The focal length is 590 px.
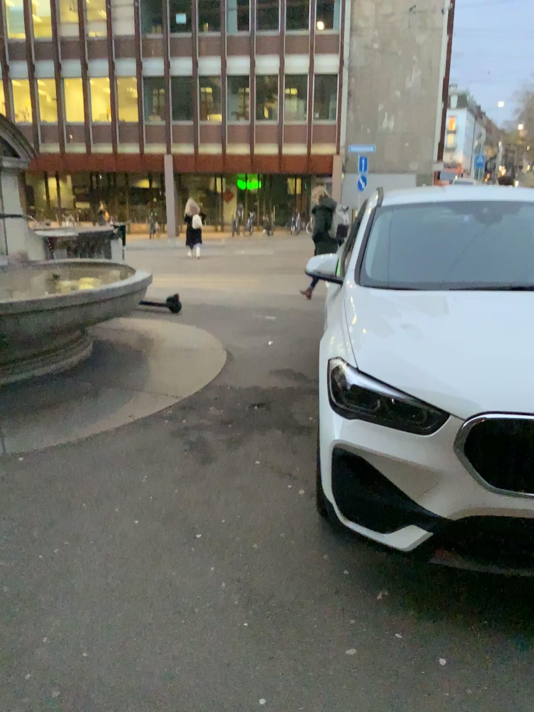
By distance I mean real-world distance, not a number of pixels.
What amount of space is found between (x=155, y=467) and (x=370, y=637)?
1648 mm

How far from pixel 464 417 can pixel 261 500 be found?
4.27 feet

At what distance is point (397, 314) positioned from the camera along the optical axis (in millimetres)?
2623

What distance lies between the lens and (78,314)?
454 cm

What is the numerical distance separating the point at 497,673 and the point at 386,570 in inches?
22.8

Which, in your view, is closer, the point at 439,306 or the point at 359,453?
the point at 359,453

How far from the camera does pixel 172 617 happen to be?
2.13 m

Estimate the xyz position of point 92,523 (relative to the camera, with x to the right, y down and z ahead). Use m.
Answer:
(-0.80, 0.81, 2.74)

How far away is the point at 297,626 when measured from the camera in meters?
2.09

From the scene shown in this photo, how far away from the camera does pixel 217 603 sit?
220cm

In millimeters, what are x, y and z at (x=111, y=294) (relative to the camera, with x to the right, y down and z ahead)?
(-1249, -431, 4789)

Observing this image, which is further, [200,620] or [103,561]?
[103,561]

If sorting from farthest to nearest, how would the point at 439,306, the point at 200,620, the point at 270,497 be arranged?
the point at 270,497 → the point at 439,306 → the point at 200,620

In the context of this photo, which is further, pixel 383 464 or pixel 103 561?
pixel 103 561

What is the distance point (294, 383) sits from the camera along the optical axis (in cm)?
477

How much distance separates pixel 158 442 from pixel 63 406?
3.18 ft

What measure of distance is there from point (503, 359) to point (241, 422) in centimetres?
214

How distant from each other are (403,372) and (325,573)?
880mm

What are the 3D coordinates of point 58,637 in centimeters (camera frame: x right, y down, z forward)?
(-71, 99, 202)

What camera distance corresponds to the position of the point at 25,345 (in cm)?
438

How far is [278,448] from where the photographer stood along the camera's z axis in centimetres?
359

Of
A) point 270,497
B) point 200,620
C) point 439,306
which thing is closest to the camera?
point 200,620

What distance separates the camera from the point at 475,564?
2.06 metres
